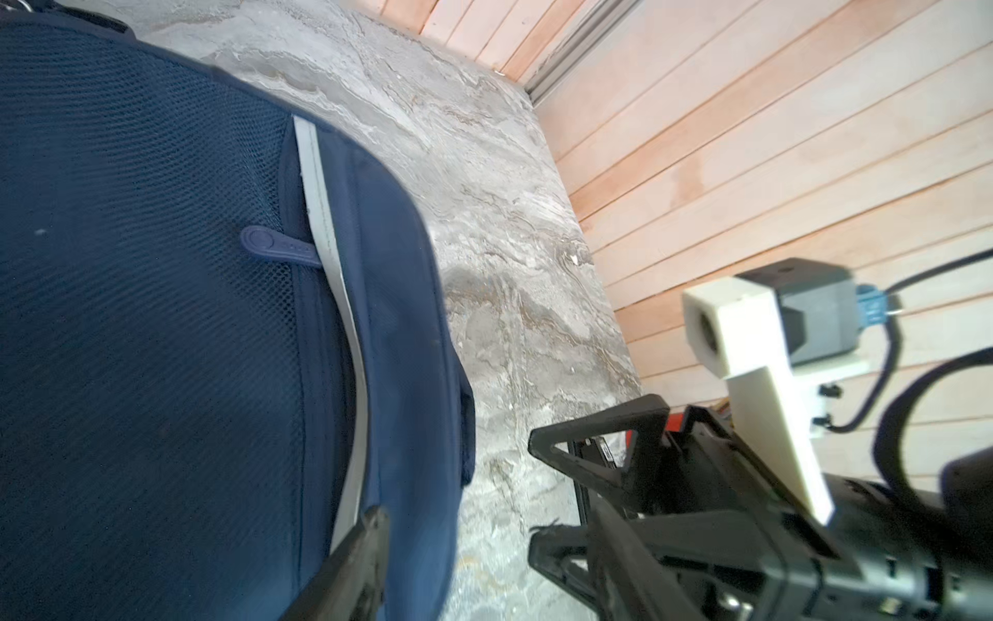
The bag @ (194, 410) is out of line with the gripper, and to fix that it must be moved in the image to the right.
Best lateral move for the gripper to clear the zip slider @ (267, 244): right.
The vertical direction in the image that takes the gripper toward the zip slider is up.
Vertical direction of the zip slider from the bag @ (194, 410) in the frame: up
